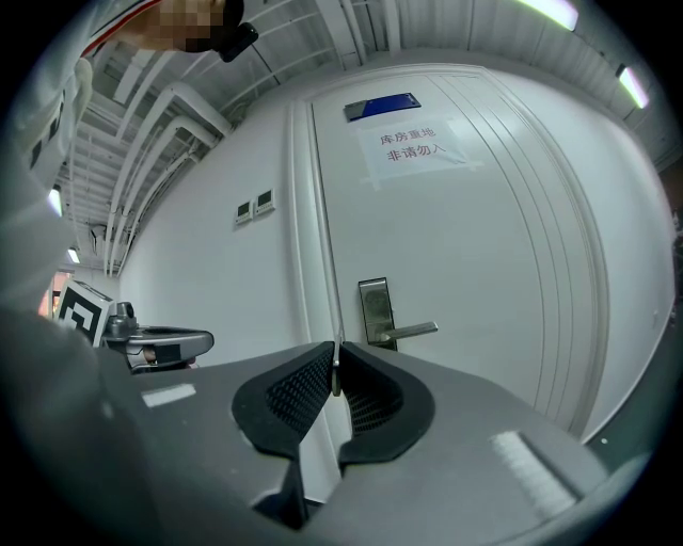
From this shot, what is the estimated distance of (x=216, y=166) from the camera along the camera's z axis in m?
0.704

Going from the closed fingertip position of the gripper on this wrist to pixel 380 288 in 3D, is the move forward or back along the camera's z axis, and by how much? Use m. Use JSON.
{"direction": "forward", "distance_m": 0.268}

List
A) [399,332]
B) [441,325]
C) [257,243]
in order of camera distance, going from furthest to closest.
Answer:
1. [257,243]
2. [441,325]
3. [399,332]

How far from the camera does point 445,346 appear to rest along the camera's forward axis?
0.323 m

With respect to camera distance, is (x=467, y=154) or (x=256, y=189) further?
(x=256, y=189)

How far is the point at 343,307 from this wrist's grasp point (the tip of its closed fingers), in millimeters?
300

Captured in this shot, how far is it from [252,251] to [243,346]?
1.110 feet

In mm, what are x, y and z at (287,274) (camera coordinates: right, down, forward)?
(-162, 17, 462)

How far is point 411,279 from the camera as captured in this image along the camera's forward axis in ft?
1.195

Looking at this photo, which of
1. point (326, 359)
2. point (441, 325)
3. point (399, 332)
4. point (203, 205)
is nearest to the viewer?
point (326, 359)

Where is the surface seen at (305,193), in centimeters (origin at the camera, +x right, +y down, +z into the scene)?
(-11.2, -23.3, 46.4)

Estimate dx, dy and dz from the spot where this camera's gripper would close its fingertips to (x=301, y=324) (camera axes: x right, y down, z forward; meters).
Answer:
(-0.099, 0.093, 0.294)

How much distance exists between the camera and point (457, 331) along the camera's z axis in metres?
0.319

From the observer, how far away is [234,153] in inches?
26.03

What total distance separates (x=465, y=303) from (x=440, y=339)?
10.5 centimetres

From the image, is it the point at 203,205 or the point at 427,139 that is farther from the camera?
the point at 203,205

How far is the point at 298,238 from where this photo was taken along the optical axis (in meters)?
0.439

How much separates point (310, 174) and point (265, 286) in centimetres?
39.0

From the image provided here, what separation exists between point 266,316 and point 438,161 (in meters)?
0.692

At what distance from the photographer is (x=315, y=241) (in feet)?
1.446

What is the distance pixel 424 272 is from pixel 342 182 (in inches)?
13.31

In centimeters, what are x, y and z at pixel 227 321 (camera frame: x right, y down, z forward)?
(-43.4, 20.0, 52.1)

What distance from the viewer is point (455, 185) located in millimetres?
350

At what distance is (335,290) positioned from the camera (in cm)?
41.5

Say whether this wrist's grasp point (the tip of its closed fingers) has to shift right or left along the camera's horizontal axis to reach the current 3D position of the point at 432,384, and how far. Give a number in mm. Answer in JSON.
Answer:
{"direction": "right", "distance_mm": 43}

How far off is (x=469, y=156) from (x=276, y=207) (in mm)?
627

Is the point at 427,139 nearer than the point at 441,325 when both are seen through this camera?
No
